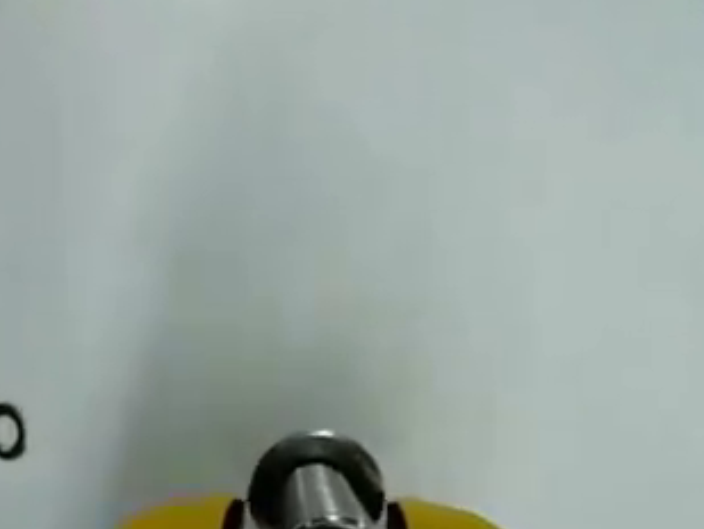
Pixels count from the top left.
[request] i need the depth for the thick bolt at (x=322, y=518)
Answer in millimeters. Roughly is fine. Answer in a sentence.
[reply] The distance from the camera to the thick bolt at (x=322, y=518) is 72 millimetres.
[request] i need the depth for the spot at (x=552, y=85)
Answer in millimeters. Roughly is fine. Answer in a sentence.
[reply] The distance from the camera to the spot at (x=552, y=85) is 178 millimetres.
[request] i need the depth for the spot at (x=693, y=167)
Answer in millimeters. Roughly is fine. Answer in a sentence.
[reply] The distance from the camera to the spot at (x=693, y=167) is 182 millimetres.
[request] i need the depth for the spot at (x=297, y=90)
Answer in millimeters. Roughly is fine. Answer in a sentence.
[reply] The distance from the camera to the spot at (x=297, y=90) is 161 millimetres.
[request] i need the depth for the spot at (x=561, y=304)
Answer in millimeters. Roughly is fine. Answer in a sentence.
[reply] The distance from the camera to the spot at (x=561, y=304) is 155 millimetres.
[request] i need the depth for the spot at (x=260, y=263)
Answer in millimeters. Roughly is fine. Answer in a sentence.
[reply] The distance from the camera to the spot at (x=260, y=263) is 145 millimetres.
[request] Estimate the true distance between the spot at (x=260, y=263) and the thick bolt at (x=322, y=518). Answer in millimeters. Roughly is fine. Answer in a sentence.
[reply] The thick bolt at (x=322, y=518) lies at a distance from the spot at (x=260, y=263) of about 88 millimetres.
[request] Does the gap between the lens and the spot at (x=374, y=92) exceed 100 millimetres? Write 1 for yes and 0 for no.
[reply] 1
